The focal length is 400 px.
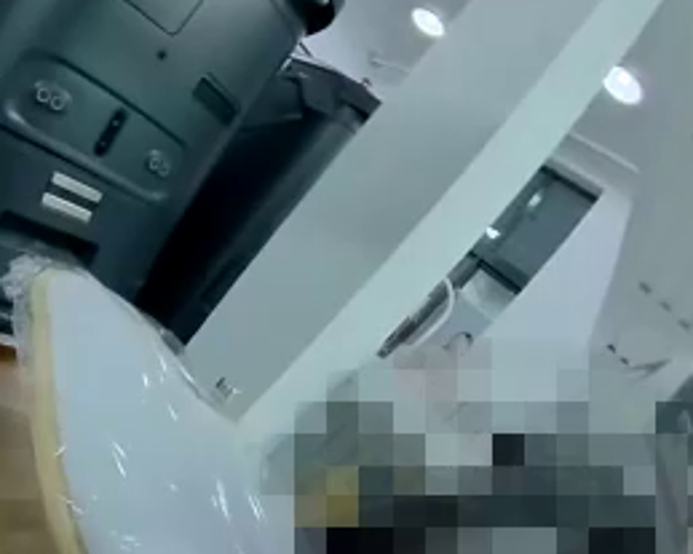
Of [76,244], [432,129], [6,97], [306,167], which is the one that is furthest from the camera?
[306,167]

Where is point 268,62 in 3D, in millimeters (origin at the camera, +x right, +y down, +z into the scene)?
(-126, -435, 828)

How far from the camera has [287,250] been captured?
82.5cm

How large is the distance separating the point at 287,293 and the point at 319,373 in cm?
16.7

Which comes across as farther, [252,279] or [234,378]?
[252,279]

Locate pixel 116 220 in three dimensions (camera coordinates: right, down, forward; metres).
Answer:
(-0.415, -0.130, 0.702)

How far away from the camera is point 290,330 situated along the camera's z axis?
74.9 cm

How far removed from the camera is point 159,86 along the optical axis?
0.656 m

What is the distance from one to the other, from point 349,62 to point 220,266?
20.689 ft

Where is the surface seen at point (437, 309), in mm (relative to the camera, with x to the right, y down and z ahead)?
(287, 94, 1367)

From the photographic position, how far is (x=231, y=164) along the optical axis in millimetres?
1156

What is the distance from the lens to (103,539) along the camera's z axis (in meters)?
0.071

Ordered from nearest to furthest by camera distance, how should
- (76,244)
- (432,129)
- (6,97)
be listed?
(6,97) → (76,244) → (432,129)

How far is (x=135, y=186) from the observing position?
27.72 inches

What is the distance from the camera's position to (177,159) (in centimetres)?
75.3

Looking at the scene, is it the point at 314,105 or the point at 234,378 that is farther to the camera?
the point at 314,105

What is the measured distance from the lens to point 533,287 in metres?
5.932

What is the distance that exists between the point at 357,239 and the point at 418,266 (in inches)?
4.93

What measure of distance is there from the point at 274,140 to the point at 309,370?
2.210 ft

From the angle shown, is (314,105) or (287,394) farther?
(314,105)

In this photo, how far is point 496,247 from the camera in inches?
264.89

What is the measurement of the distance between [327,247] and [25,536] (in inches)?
27.42

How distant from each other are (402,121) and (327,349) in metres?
0.456
